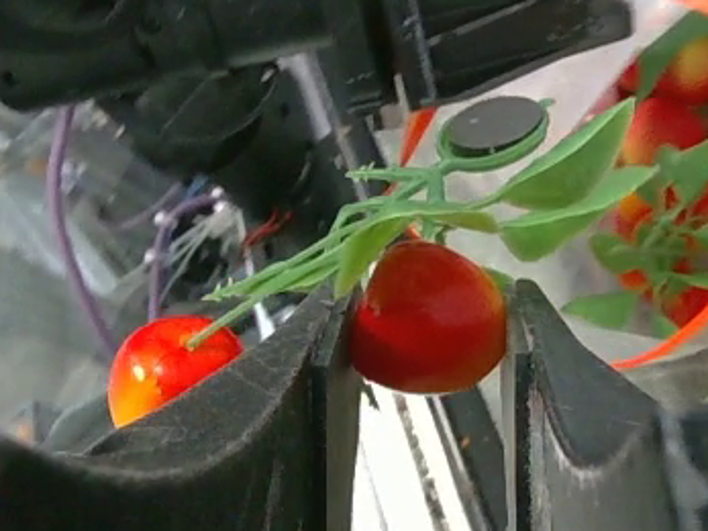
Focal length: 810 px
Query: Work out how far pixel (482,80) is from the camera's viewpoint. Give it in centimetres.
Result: 25.8 cm
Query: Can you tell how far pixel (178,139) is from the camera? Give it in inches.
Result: 17.9 in
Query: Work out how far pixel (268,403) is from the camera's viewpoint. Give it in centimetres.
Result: 8.7 cm
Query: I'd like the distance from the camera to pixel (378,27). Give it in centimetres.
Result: 23.4 cm
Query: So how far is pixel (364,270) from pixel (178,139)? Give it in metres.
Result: 0.336 m
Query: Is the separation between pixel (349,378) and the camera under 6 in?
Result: yes
